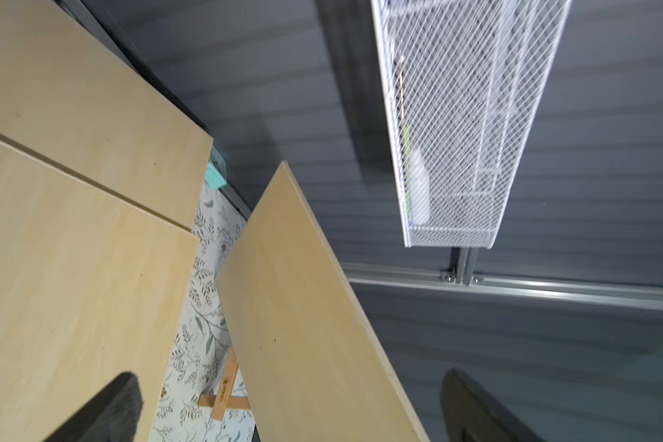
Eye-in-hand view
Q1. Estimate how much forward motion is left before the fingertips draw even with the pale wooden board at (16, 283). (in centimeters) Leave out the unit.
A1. 15.5

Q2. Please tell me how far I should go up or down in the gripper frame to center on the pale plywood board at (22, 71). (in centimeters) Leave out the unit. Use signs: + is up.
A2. 6.5

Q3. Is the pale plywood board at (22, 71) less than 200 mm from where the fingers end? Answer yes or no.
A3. no

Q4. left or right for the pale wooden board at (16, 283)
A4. left

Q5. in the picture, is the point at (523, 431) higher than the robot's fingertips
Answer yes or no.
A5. no

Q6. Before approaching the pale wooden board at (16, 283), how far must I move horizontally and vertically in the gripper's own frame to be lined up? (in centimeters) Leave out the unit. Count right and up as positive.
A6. [-24.0, -9.1]

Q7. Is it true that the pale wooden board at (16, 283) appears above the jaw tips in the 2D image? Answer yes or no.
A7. yes

